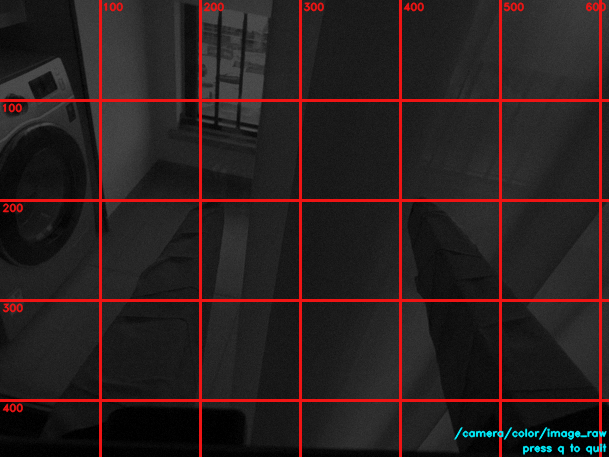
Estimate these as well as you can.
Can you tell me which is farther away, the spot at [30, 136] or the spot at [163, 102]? the spot at [163, 102]
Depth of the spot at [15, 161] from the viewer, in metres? 1.12 metres
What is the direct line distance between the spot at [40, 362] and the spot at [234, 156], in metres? 1.25 metres
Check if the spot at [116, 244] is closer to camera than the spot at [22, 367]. no
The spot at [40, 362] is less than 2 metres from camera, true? yes
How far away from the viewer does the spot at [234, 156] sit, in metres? 2.12 metres
